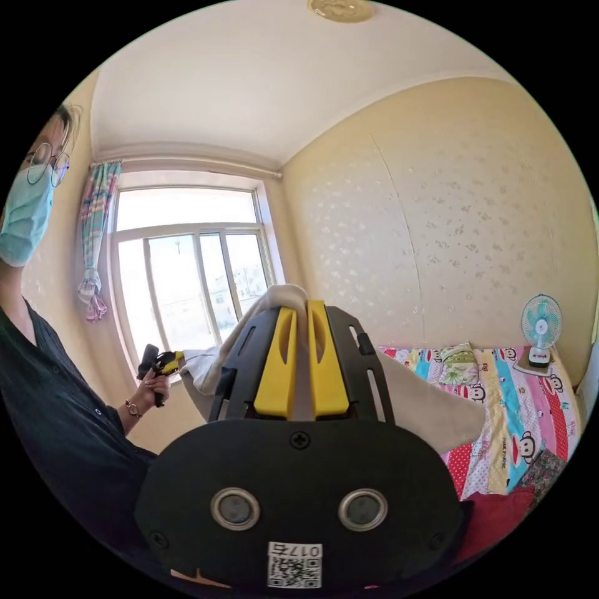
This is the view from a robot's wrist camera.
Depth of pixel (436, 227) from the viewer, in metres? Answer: 0.92 metres.
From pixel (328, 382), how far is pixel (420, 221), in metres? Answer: 1.42 metres.
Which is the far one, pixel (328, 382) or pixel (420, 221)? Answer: Pixel (420, 221).
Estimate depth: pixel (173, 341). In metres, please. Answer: 1.41 metres.
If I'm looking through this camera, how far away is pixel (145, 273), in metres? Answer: 1.28 metres.
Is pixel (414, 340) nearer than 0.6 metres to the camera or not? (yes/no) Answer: No.
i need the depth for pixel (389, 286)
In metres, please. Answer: 1.34 metres.
